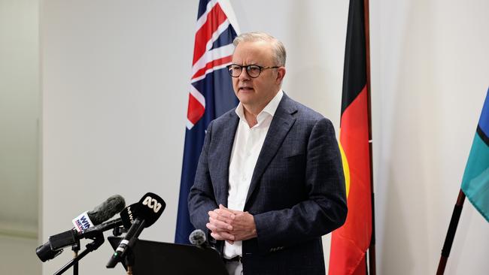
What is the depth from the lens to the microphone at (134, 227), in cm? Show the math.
Edges: (162, 198), (106, 266)
Actual size across the view ≈ 24.3 cm
Size in pixels = √((162 - 106)² + (266 - 198)²) = 88 px
Focal length ≈ 1210 px
Depth = focal length · actual size / size in pixels = 1210 · 24.3 / 88 = 334.1 cm
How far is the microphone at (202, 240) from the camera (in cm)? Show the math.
Edges: (189, 241), (220, 252)
Actual size across the view ≈ 9.2 cm
Size in pixels = √((220 - 189)² + (252 - 241)²) = 33 px
Depth = focal length · actual size / size in pixels = 1210 · 9.2 / 33 = 337.3 cm
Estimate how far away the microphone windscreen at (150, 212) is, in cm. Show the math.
Edges: (164, 201), (144, 226)
Actual size across the view ≈ 9.1 cm
Size in pixels = √((164 - 144)² + (226 - 201)²) = 32 px
Depth = focal length · actual size / size in pixels = 1210 · 9.1 / 32 = 344.1 cm
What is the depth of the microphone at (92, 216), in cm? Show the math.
Edges: (38, 256), (123, 197)
Actual size across the view ≈ 29.0 cm
Size in pixels = √((123 - 38)² + (256 - 197)²) = 103 px
Depth = focal length · actual size / size in pixels = 1210 · 29.0 / 103 = 340.7 cm
